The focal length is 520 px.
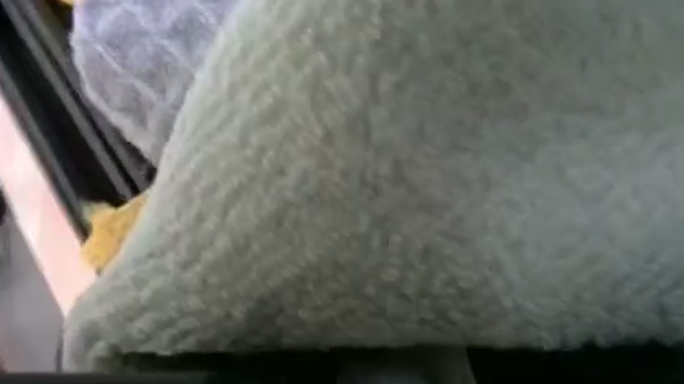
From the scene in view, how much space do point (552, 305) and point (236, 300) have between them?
0.112 ft

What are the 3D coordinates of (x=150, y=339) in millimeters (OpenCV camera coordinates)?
(-22, 17, 59)

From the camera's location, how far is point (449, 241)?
0.055 m

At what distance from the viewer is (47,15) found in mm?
265

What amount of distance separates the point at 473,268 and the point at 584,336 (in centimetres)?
1.5

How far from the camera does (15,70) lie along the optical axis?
297mm

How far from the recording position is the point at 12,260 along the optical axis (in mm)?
2933

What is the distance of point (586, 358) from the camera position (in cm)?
6.1

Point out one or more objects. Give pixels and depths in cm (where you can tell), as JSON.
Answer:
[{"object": "towel", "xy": [549, 126]}, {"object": "cloth", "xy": [304, 255], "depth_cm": 5.6}]

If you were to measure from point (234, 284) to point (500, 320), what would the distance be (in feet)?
0.096

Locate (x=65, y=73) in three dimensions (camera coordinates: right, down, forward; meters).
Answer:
(-0.139, -0.059, 0.258)

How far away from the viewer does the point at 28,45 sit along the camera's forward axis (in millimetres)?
282

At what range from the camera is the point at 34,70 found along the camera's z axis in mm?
281

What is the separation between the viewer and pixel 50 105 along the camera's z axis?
277mm
